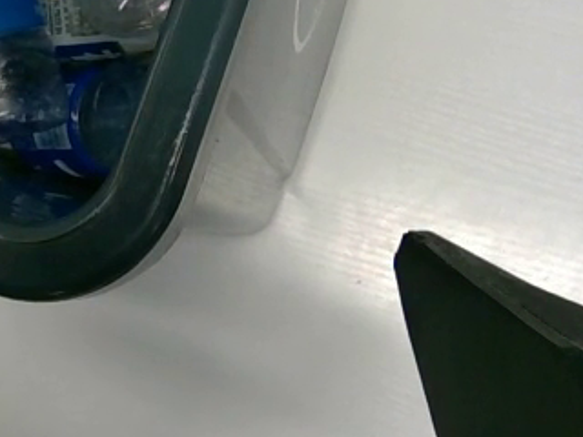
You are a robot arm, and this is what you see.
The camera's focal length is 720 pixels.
- For this image, determine the depth of pixel (66, 110).
A: 12.7 inches
B: 18.8 inches
- A
- Pixel (370, 68) — depth?
A: 35.2 inches
B: 17.6 inches
C: 24.9 inches
- B
- How far is pixel (6, 124) from me, looking through this camera?
A: 7.4 inches
B: 11.6 inches
- B
- Measure the straight-line distance from pixel (66, 110) to pixel (370, 68).
A: 14.2 inches
B: 8.0 inches
- B
- Using depth, how far is pixel (110, 348) from pixel (485, 148)?
A: 6.0 inches
B: 10.1 inches
C: 2.1 inches
D: 3.5 inches
- B
- How far does the camera sit from pixel (485, 148)?
A: 27.5 inches
B: 17.2 inches
C: 44.0 inches
D: 70.4 inches
- B
